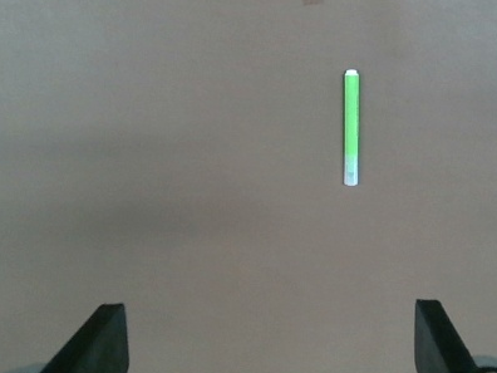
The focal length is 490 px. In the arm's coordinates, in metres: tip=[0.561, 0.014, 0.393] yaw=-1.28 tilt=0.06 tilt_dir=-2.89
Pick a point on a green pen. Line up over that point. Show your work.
Green pen: pixel (352, 77)
Where the gripper would land: (295, 130)
Offset right in the image ≈ 0.064 m
Offset up in the image ≈ 0.059 m
Image right, in the arm's axes = (cos(yaw), sin(yaw)) = (cos(-1.28), sin(-1.28)) = (0.287, -0.958)
Image up, in the arm's axes = (-sin(yaw), cos(yaw)) = (0.958, 0.287)
Move = offset right × image right + offset up × image up = 0.064 × (0.287, -0.958) + 0.059 × (0.958, 0.287) = (0.075, -0.044) m
Target = tip + move = (0.561, 0.014) + (0.075, -0.044) = (0.636, -0.030) m
Distance to move = √(0.075² + (-0.044)²) = 0.087 m
Lined up before the move (within 0.02 m)? 0.087 ≥ 0.02, so no
